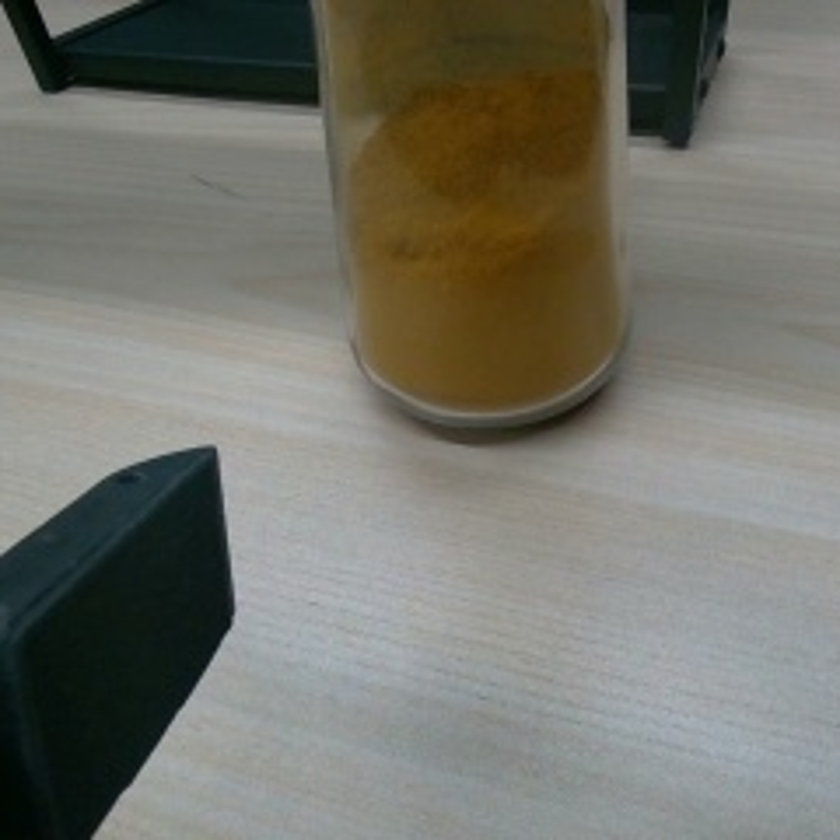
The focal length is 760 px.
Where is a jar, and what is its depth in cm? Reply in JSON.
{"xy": [470, 89], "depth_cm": 17.8}
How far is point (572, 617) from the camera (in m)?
0.189
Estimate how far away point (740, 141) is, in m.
0.390
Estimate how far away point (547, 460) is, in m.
0.229
